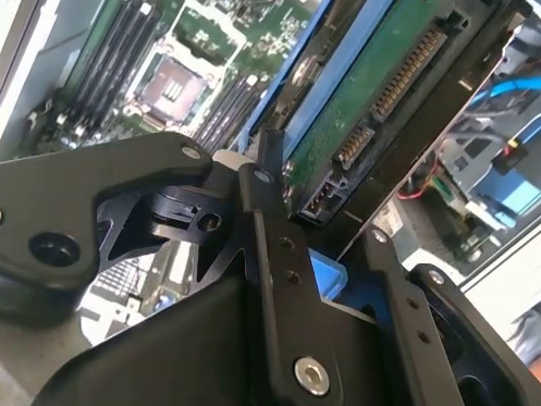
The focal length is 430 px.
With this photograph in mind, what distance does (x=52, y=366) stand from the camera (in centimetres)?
6.4

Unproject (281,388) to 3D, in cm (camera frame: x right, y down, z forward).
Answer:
(0.2, 2.7, 6.4)

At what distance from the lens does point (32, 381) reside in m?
0.061

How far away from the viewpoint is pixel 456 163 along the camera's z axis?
382mm

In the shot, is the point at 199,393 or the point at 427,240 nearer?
the point at 199,393

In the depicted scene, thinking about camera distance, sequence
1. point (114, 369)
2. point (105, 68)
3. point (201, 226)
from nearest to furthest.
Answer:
point (114, 369)
point (201, 226)
point (105, 68)

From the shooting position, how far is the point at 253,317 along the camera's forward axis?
7.8 centimetres

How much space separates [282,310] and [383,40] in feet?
0.278

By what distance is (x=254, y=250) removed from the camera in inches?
3.49

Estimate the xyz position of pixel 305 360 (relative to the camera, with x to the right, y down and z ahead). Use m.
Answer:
(0.006, 0.025, 0.069)

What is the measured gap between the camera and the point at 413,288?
0.339 feet

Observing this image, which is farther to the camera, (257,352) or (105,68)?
(105,68)

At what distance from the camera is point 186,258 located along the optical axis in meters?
0.508

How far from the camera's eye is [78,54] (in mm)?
431

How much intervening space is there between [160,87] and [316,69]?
323 millimetres

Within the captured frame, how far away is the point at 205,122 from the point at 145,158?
0.382 metres

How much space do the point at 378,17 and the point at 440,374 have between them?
0.323ft

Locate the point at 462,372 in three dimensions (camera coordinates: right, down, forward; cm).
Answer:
(4.6, 4.0, 10.2)

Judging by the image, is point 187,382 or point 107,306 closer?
point 187,382

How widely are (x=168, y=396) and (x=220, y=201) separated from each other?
0.054 m

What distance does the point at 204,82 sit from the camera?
446mm

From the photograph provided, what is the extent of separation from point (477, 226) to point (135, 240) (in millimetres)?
372

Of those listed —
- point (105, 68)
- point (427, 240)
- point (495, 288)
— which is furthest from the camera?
point (495, 288)
